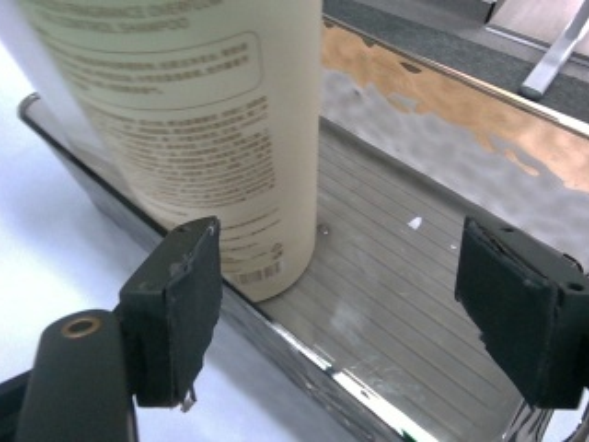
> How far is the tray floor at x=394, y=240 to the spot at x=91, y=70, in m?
The distance is about 0.181 m.
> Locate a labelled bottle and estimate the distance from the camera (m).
x=199, y=118, 0.101 m
